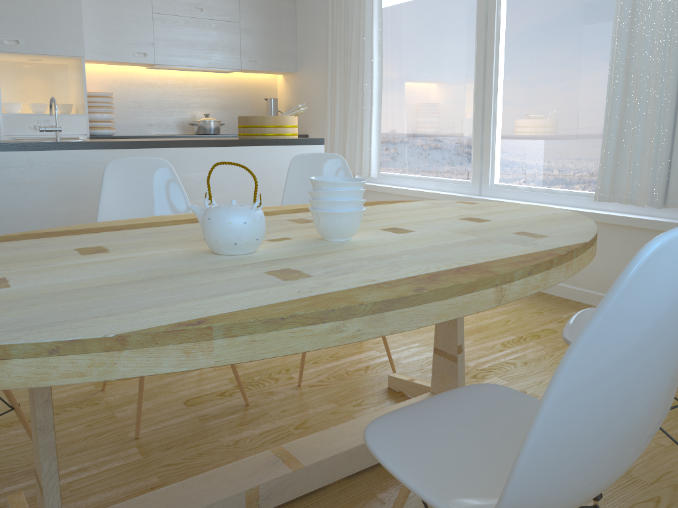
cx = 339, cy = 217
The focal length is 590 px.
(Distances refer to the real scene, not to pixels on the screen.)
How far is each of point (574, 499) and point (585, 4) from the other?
3.20m

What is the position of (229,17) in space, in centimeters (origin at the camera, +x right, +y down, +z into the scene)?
(-99, -180, 529)

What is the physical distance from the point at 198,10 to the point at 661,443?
4.70 meters

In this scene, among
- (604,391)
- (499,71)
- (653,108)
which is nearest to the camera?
(604,391)

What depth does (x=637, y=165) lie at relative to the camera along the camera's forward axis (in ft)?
9.80

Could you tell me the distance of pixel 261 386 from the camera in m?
2.32

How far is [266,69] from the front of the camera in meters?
5.57

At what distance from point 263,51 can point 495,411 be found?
489 cm

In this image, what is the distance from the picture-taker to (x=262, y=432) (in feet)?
6.48

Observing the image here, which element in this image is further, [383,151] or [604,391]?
[383,151]

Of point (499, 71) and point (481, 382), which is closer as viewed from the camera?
point (481, 382)

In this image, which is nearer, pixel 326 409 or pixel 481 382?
pixel 326 409

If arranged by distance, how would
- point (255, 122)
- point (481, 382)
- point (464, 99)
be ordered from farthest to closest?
point (464, 99)
point (255, 122)
point (481, 382)

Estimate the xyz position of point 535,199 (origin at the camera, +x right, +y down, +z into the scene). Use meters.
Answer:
(1.25, -0.11, 3.71)

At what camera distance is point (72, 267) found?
1.23m

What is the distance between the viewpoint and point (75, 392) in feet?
7.45

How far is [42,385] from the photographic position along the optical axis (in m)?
0.81

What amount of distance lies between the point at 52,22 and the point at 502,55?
127 inches

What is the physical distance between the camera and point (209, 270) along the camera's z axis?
1196 mm

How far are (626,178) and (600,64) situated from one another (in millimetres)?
722

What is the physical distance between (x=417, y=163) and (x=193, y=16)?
235cm

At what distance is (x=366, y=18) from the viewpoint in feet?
15.4

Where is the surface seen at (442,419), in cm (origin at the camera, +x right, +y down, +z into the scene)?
(20, 39, 113)
